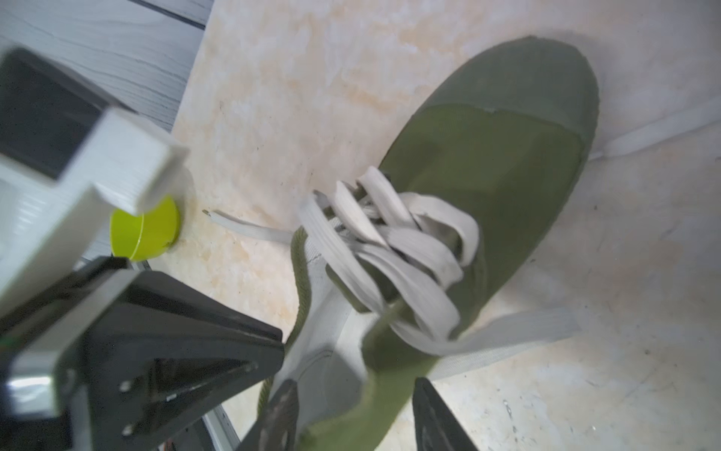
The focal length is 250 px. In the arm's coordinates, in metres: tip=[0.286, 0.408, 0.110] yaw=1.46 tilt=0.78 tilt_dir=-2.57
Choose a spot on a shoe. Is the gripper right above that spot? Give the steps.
Shoe: at (487, 175)
Going straight down, the gripper lands at: (429, 331)
Error right in the image ~ 0.044 m
Error up in the image ~ 0.078 m
Image right, in the arm's axes = (cos(yaw), sin(yaw)) = (cos(1.46), sin(1.46)) = (0.111, 0.994)
Image up, in the arm's axes = (-sin(yaw), cos(yaw)) = (-0.994, 0.111)
Move = error right * image right + error up * image up = 0.044 * (0.111, 0.994) + 0.078 * (-0.994, 0.111) = (-0.073, 0.052) m
Target = tip + move = (0.286, 0.408) + (-0.073, 0.052) = (0.213, 0.460) m
Length of the move = sqrt((-0.073)**2 + 0.052**2) = 0.090 m
Lined up (within 0.02 m)? 0.090 >= 0.02, so no
